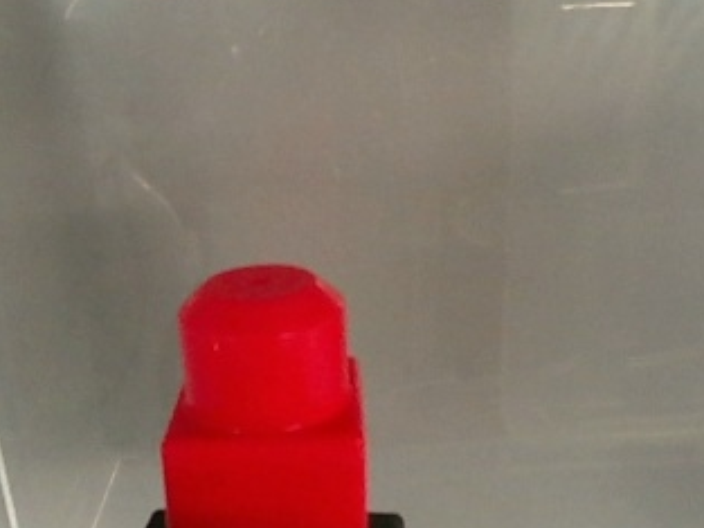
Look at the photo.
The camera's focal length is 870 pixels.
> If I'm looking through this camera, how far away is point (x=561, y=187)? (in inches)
Its depth is about 8.4 inches.
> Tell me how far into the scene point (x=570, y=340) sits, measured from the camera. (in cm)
Estimated at 22.8 centimetres.
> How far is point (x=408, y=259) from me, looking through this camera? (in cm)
About 21.8 centimetres.
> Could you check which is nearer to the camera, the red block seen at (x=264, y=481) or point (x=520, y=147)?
The red block seen at (x=264, y=481) is nearer the lens.
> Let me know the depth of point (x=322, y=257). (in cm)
21.7 centimetres from the camera.
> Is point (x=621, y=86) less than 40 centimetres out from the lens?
yep
